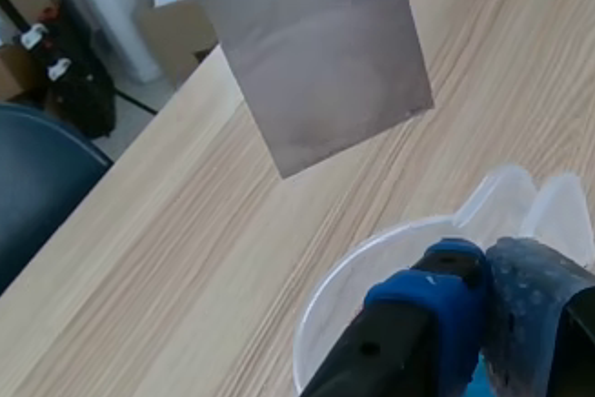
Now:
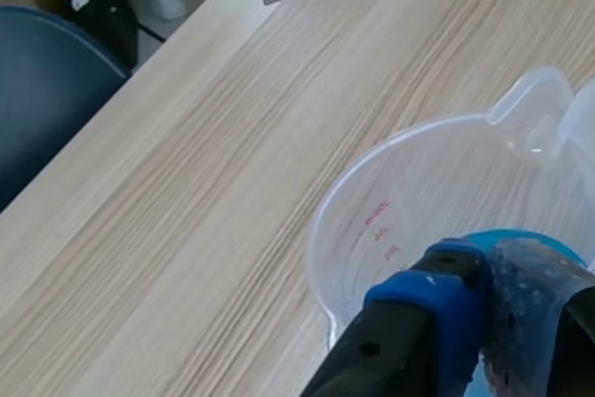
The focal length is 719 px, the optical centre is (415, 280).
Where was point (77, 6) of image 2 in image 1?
[54, 76]
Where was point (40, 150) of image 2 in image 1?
[27, 239]
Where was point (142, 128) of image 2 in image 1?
[127, 216]
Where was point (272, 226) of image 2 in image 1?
[257, 312]
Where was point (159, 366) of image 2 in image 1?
out of view
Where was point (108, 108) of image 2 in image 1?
[92, 197]
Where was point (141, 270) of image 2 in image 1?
[132, 361]
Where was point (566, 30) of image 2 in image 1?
[529, 106]
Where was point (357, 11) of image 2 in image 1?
hidden
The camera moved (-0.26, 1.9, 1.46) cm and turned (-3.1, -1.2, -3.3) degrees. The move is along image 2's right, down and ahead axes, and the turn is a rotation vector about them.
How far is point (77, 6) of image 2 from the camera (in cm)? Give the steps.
Same point in image 1: (54, 76)
Lens distortion: small
Corrected for the turn = (54, 76) rotated by (3.1, 1.2, 3.3) degrees = (80, 15)
Parallax in y = 15 − 6 = 9 px, too small to triangulate
Depth by eye ≈ 171.8 cm
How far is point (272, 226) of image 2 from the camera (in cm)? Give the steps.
Same point in image 1: (257, 312)
Lens distortion: small
Corrected for the turn = (257, 312) rotated by (3.1, 1.2, 3.3) degrees = (272, 264)
Parallax in y = 264 − 226 = 38 px
Pixels from centre = 264 − 280 = -16 px
Depth = (focal length × move down − pixels from centre × move ahead) ÷ parallax = (719 × 1.9 − (-16) × 1.46) ÷ 38 = (1366.1 − (-23.36)) ÷ 38 = 1389.46 ÷ 38 = 36.6 cm
